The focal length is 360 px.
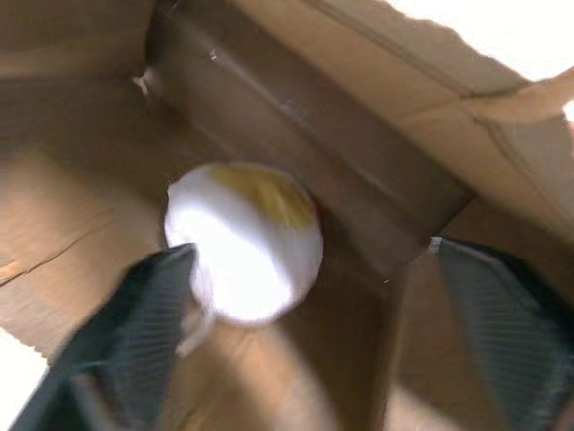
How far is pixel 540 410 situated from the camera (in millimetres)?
65

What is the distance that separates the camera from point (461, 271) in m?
0.091

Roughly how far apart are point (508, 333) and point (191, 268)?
0.081 metres

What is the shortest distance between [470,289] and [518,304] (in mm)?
19

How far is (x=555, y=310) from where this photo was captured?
0.064 m

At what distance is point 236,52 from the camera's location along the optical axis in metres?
0.202

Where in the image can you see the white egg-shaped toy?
(244, 240)

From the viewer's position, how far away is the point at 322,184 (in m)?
0.217

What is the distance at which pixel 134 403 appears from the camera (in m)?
0.066

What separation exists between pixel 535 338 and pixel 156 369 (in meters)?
0.075

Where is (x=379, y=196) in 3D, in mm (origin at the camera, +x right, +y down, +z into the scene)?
(58, -11, 210)

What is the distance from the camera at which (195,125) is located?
0.722 ft

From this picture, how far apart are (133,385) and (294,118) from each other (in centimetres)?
17.3

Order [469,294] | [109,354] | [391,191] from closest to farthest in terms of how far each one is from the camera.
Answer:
[109,354], [469,294], [391,191]

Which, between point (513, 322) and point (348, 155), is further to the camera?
point (348, 155)

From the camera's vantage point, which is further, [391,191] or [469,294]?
[391,191]

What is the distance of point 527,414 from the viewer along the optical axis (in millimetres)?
68

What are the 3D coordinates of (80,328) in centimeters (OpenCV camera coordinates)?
(-3.8, 2.1, 6.6)
